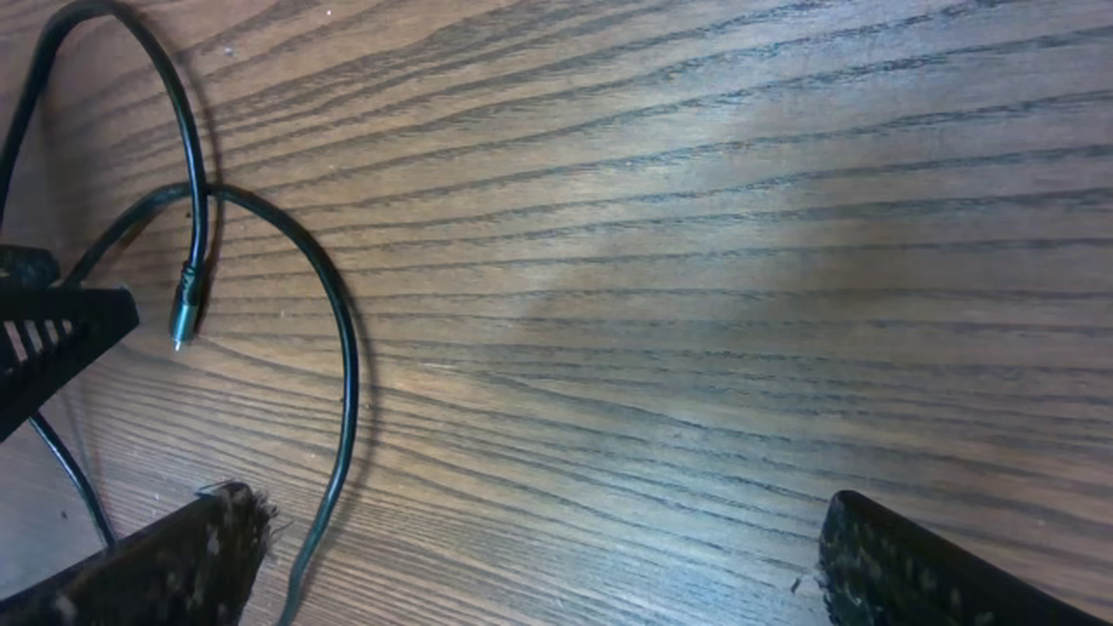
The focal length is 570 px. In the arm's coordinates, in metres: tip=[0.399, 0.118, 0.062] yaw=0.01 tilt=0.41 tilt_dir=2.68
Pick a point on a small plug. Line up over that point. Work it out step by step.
Small plug: pixel (186, 296)
Going straight down, the gripper lands at: (643, 378)
Offset right in the image ≈ -0.180 m
Offset up in the image ≈ 0.009 m
Image right, in the arm's axes = (cos(yaw), sin(yaw)) = (cos(0.01), sin(0.01)) = (1.000, 0.010)
Image up, in the arm's axes = (-sin(yaw), cos(yaw)) = (-0.010, 1.000)
Move = offset right · image right + offset up · image up = -0.180 · (1.000, 0.010) + 0.009 · (-0.010, 1.000) = (-0.180, 0.007) m
Goal = tip + move = (0.399, 0.118) + (-0.180, 0.007) = (0.219, 0.125) m
Length of the move = √((-0.180)² + 0.007²) = 0.180 m
Lined up already (within 0.02 m)? 0.180 ≥ 0.02, so no
